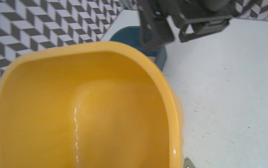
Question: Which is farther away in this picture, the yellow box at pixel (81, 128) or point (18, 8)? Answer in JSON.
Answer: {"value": "point (18, 8)"}

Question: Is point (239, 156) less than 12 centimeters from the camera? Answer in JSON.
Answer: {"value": false}

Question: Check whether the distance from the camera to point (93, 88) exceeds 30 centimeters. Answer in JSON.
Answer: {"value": false}

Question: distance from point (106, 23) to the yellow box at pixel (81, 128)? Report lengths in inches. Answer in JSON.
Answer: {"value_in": 20.3}

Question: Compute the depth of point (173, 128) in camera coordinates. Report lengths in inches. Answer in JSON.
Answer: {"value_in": 2.6}

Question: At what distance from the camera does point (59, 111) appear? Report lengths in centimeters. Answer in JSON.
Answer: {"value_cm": 16.7}

